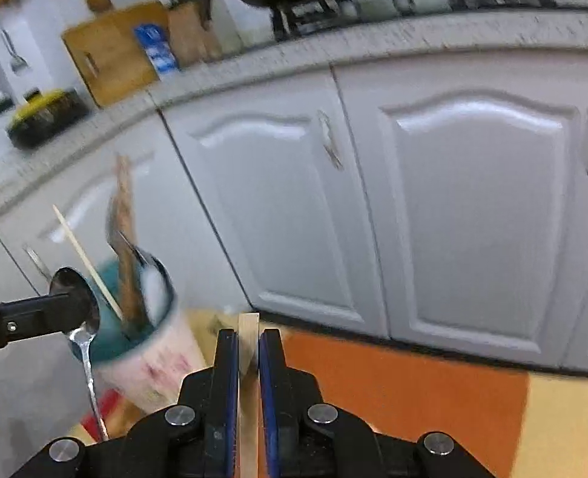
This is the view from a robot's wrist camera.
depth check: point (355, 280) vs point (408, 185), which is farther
Point (355, 280)
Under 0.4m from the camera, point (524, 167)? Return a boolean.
False
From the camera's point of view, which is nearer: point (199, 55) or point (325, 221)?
Point (325, 221)
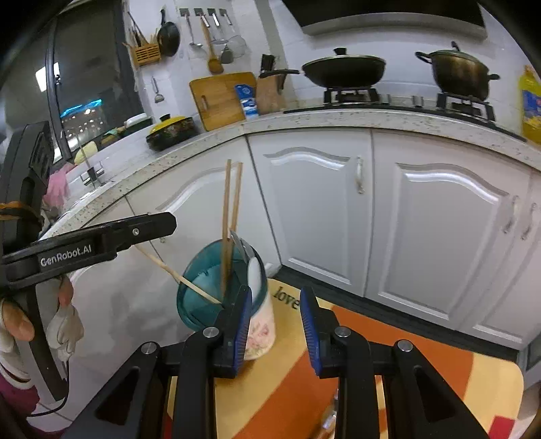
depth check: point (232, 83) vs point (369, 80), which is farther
Point (232, 83)
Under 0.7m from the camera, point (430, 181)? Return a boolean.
True
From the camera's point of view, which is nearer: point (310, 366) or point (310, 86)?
Point (310, 366)
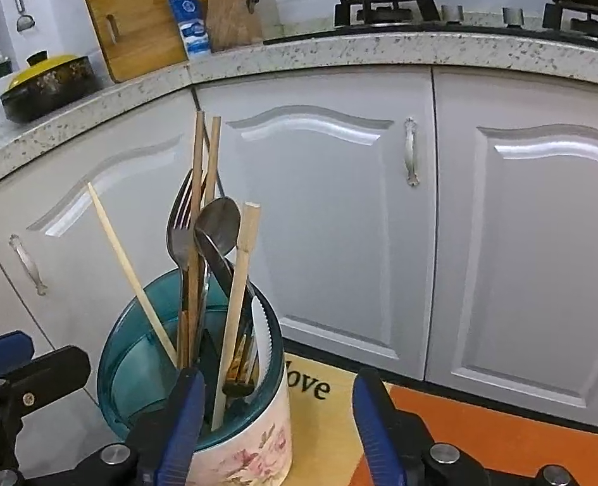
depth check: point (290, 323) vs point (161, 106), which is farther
Point (290, 323)
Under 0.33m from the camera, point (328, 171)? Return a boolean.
False
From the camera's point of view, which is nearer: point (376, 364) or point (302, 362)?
Point (302, 362)
